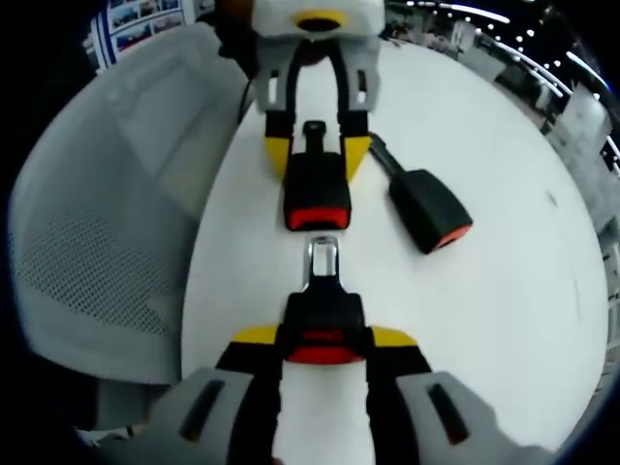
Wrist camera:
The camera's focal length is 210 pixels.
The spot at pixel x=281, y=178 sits 19.1 centimeters from the camera.
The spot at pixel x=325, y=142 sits 21.6 centimeters from the camera.
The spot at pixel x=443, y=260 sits 15.2 centimeters from the camera.
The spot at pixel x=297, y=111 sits 25.1 centimeters from the camera.
